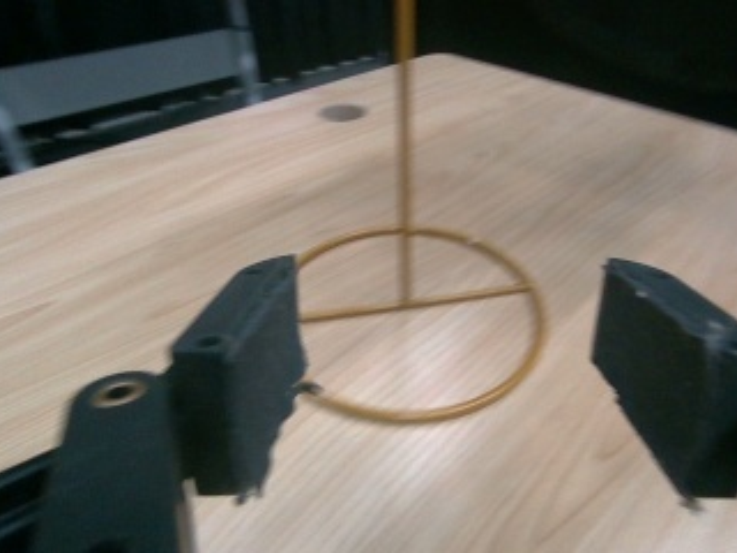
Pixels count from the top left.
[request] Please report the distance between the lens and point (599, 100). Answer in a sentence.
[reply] Relative to the camera, point (599, 100) sits at a depth of 55.1 cm.
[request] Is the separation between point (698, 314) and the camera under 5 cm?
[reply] no
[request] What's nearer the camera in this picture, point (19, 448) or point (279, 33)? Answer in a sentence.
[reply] Between point (279, 33) and point (19, 448), the nearer to the camera turns out to be point (19, 448).
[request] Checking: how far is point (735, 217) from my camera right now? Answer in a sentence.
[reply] The photo places point (735, 217) at a depth of 35.5 cm.
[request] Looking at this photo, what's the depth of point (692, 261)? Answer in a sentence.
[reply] The camera is separated from point (692, 261) by 31.6 cm.
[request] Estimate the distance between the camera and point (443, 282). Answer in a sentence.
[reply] The depth of point (443, 282) is 30.8 cm.
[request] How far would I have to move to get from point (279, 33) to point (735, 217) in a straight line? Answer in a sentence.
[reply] Going straight from point (279, 33) to point (735, 217) covers 236.2 cm.
